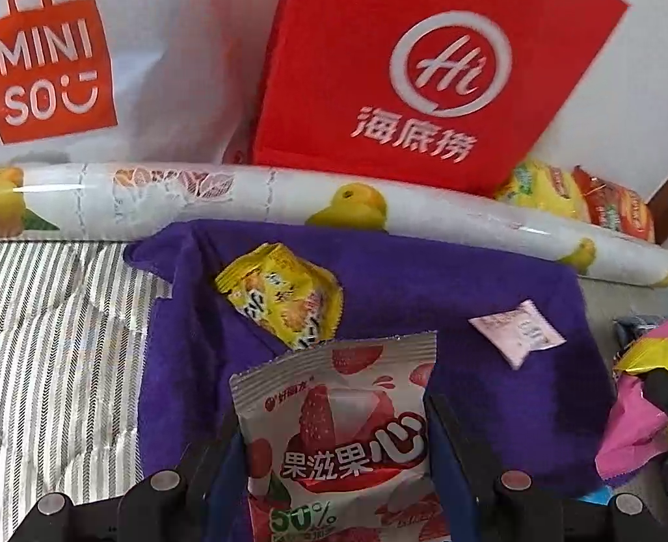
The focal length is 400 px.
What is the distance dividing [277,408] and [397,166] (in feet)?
0.821

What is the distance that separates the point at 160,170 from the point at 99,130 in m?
0.049

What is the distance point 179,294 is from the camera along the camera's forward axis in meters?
0.210

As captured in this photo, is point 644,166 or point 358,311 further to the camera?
point 644,166

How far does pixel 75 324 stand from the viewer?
21.5 cm

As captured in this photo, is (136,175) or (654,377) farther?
(136,175)

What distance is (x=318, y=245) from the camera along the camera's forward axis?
10.66 inches

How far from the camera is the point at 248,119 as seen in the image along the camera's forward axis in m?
0.305

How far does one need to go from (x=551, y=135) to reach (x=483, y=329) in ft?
1.020

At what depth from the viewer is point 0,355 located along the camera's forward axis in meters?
0.184

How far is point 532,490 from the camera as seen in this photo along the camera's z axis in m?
0.065

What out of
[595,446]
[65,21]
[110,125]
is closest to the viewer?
[65,21]

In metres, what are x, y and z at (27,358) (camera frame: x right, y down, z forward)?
(-0.191, 0.050, 0.191)

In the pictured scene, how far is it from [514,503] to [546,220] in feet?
1.046

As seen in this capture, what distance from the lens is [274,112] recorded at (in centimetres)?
25.9

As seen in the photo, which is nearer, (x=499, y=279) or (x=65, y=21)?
(x=65, y=21)

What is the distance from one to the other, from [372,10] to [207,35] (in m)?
0.099

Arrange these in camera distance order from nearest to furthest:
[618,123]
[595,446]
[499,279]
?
[595,446] → [499,279] → [618,123]

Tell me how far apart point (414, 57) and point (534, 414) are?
274mm

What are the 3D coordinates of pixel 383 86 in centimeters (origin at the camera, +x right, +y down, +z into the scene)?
(3.3, -12.5, 24.8)

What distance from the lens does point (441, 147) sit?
0.968 ft

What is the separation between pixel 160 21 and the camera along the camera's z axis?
167mm

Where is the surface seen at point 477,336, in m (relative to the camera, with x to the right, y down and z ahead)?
(0.112, 0.050, 0.296)
